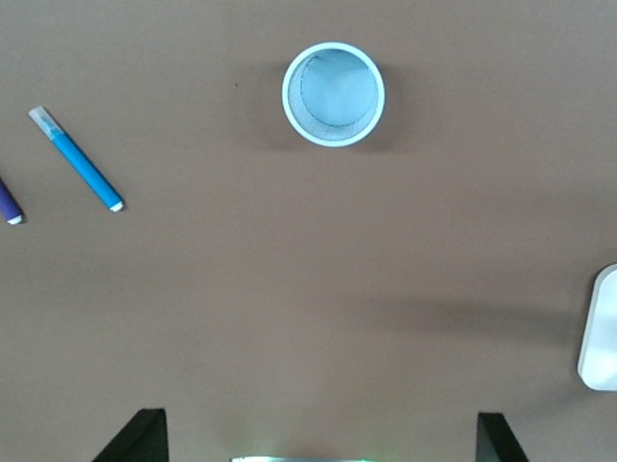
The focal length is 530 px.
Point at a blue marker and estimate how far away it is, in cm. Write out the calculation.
Position in the image: (78, 159)
Opposite edges: (34, 108), (120, 209)
Apparent size = sqrt((120 - 34)^2 + (209 - 108)^2) = 133 px
Actual size ≈ 13.5 cm
Depth = focal length * actual size / apparent size = 530 * 13.5 / 133 = 53.8 cm
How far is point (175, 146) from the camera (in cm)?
57.0
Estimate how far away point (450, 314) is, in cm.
63.7
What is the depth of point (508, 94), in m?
0.55
